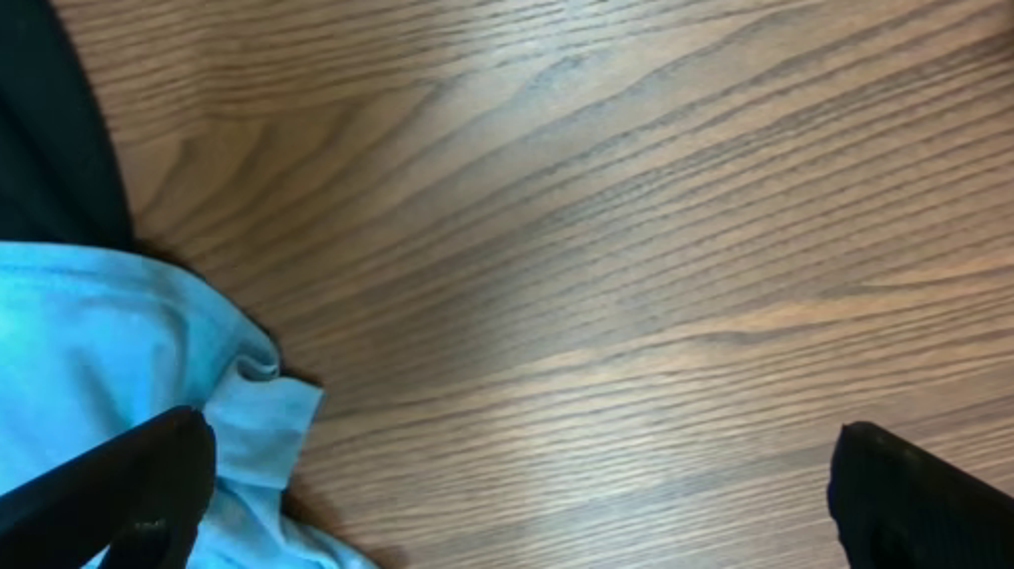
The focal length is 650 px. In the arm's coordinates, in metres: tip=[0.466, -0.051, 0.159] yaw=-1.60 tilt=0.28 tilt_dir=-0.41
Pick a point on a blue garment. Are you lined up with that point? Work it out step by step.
Blue garment: at (56, 340)
Where the gripper would land: (479, 221)
Gap right in the image ≈ -0.146 m
Gap up in the image ≈ -0.033 m
Image right, in the arm's axes = (cos(yaw), sin(yaw)) = (cos(-1.60), sin(-1.60)) = (-0.029, -1.000)
Image up, in the arm's axes = (-sin(yaw), cos(yaw)) = (1.000, -0.029)
Move = gap right · image right + gap up · image up = -0.146 · (-0.029, -1.000) + (-0.033) · (1.000, -0.029) = (-0.029, 0.147) m
New position = tip + move = (0.466, -0.051) + (-0.029, 0.147) = (0.437, 0.096) m
Length of the move = √((-0.029)² + 0.147²) = 0.150 m
Lined up (within 0.02 m)? 0.150 ≥ 0.02, so no
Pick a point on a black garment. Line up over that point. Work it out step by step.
Black garment: at (26, 112)
Where the gripper would land: (479, 221)
Gap right in the image ≈ -0.154 m
Gap up in the image ≈ 0.043 m
Image right, in the arm's axes = (cos(yaw), sin(yaw)) = (cos(-1.60), sin(-1.60)) = (-0.029, -1.000)
Image up, in the arm's axes = (-sin(yaw), cos(yaw)) = (1.000, -0.029)
Move = gap right · image right + gap up · image up = -0.154 · (-0.029, -1.000) + 0.043 · (1.000, -0.029) = (0.047, 0.153) m
New position = tip + move = (0.466, -0.051) + (0.047, 0.153) = (0.513, 0.102) m
Length of the move = √(0.047² + 0.153²) = 0.160 m
Lined up before the move (within 0.02 m)? 0.160 ≥ 0.02, so no
